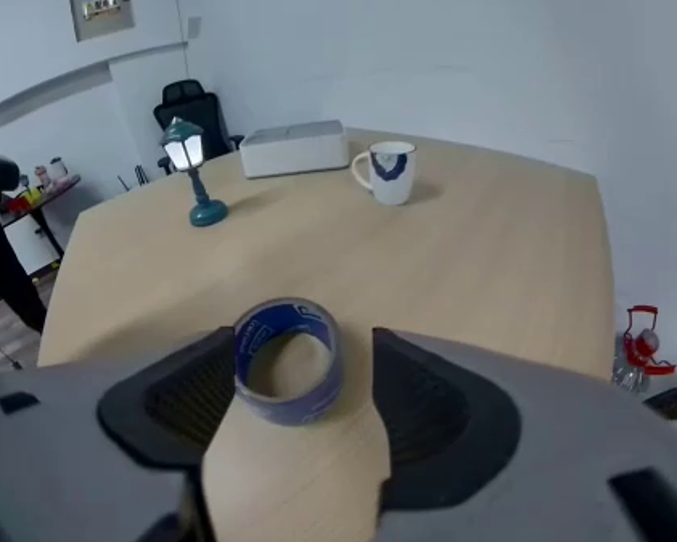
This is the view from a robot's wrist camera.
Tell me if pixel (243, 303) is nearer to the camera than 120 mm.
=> No
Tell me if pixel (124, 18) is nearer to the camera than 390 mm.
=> No
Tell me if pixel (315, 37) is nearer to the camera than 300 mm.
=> No
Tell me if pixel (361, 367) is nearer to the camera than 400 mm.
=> Yes
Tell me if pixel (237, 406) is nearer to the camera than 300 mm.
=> Yes
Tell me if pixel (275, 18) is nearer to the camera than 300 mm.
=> No
